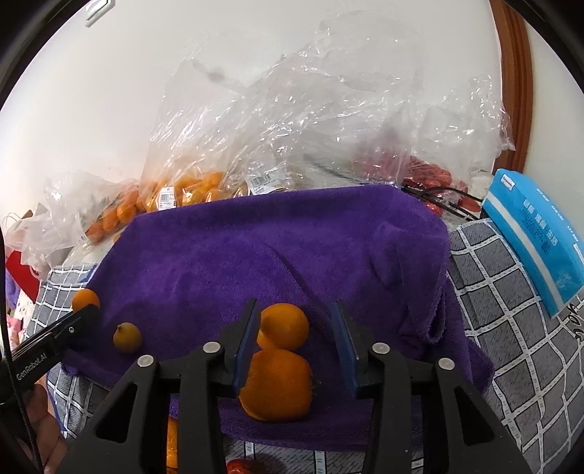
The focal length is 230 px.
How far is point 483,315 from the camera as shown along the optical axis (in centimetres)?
12.7

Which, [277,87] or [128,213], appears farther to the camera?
[128,213]

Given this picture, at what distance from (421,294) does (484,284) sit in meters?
0.090

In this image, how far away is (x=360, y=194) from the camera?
8.33 inches

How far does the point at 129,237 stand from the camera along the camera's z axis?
0.228 metres

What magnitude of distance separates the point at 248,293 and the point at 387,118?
20.2cm

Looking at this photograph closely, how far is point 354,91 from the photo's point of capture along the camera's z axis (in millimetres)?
158

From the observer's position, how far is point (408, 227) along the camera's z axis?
16.5cm

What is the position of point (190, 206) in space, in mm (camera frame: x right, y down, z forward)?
(-123, -50, 240)

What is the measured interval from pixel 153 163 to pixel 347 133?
29.4cm

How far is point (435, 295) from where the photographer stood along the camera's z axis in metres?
0.112

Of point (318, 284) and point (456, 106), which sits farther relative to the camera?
point (456, 106)

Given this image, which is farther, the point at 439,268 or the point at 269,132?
the point at 269,132

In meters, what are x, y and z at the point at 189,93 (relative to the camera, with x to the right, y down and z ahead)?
(-0.141, -0.204, 0.220)

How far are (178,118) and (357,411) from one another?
376 millimetres

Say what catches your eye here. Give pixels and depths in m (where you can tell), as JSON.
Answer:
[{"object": "purple towel", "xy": [277, 248], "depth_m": 0.212}, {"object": "red fruit", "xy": [245, 467]}, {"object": "small yellow-brown fruit", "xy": [127, 337], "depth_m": 0.133}, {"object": "blue tissue pack", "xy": [540, 237]}]

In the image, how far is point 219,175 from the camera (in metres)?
0.298

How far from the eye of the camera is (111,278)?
0.193 metres
